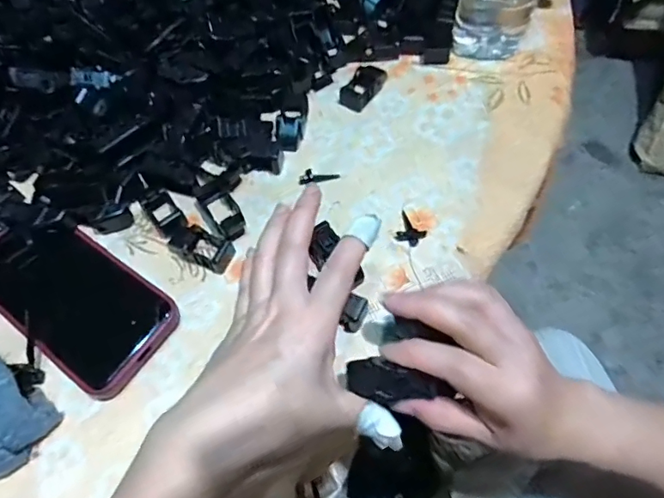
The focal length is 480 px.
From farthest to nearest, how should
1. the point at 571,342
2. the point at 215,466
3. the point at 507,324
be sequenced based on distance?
1. the point at 571,342
2. the point at 507,324
3. the point at 215,466

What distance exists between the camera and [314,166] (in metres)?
0.39

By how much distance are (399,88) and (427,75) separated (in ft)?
0.10

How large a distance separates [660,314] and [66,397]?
4.209 ft

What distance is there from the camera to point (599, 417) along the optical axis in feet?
1.02

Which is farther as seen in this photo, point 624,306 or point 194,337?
point 624,306

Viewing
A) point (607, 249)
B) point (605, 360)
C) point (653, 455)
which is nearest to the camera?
point (653, 455)

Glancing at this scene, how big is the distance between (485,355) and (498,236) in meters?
0.12

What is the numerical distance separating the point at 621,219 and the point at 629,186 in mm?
127

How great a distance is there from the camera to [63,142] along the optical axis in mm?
370

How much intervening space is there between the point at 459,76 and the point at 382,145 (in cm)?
10.5

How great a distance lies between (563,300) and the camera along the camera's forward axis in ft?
4.02

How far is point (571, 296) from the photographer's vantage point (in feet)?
4.01

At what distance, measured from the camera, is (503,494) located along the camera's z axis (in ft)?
1.71

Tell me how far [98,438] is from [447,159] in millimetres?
318

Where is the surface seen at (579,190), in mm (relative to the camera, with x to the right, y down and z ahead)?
(679, -162, 1387)

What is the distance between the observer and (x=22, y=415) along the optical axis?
0.28 meters

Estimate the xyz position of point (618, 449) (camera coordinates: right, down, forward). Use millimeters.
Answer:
(175, 123, 311)

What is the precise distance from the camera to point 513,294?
1.26 meters

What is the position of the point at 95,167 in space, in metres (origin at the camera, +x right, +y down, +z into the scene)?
(-0.183, -0.063, 0.364)

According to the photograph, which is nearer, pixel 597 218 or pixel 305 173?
pixel 305 173

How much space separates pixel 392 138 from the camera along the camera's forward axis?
401mm

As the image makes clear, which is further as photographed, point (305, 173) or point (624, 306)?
point (624, 306)
